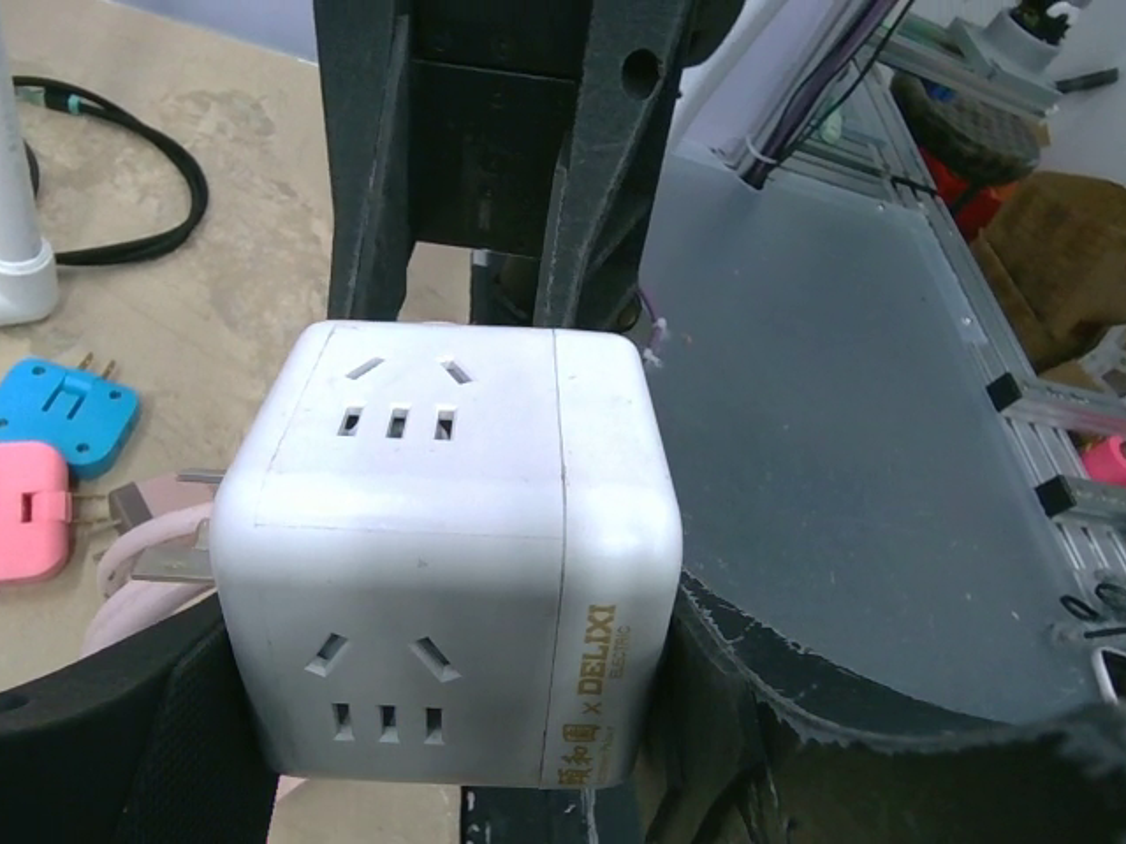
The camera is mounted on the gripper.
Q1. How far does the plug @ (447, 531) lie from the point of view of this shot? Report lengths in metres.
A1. about 0.090 m

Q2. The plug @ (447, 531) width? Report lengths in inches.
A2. about 2.3 in

